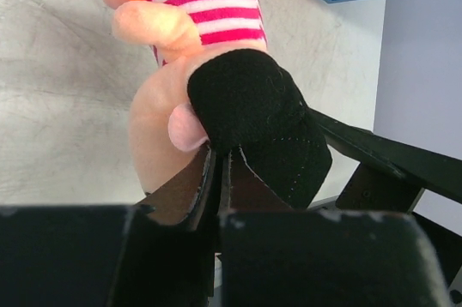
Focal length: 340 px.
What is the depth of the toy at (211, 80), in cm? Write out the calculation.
Actual span ~ 7.7 cm
Endpoints: (130, 118), (268, 55)
Apparent span = sqrt((268 - 130)**2 + (118 - 55)**2) = 152 px
Distance from the camera = focal length * actual span / apparent span = 340 * 7.7 / 152 = 17.2 cm
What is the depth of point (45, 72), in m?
0.31
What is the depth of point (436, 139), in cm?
80.9
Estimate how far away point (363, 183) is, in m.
0.23
